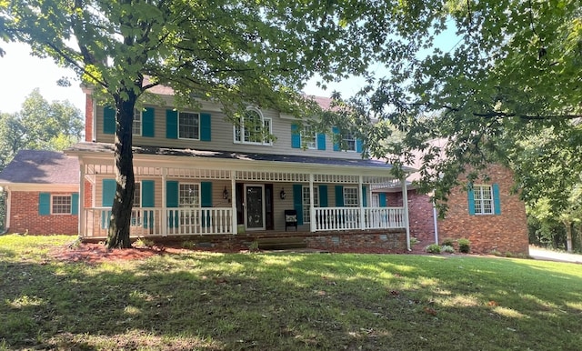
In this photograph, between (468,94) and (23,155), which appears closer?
(468,94)

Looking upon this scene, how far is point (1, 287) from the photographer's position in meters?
5.11

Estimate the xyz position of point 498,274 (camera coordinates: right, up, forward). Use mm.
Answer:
(4958, -2354, 8328)

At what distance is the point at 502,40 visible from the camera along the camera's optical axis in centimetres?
582

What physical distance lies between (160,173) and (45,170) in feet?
30.1

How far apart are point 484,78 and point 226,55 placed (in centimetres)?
534

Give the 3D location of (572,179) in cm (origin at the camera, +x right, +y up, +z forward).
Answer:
(689, -10, 854)

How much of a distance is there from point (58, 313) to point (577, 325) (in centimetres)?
700

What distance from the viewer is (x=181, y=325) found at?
13.1 feet

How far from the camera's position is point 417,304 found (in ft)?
17.3

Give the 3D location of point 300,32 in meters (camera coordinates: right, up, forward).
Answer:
(0.16, 2.42, 5.89)

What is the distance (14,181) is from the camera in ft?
51.8

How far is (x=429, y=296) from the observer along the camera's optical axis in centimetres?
569

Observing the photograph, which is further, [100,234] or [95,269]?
[100,234]

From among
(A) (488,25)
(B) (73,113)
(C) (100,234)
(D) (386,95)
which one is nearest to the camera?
(A) (488,25)

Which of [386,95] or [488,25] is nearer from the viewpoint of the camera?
[488,25]

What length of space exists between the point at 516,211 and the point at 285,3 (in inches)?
673

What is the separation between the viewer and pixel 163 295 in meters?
4.94

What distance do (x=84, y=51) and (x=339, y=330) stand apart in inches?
309

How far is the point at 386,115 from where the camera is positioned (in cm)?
640

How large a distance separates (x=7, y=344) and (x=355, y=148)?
1461 centimetres

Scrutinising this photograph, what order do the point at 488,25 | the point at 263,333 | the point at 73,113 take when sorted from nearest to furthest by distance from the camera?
the point at 263,333, the point at 488,25, the point at 73,113

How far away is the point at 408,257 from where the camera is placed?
10.2 meters
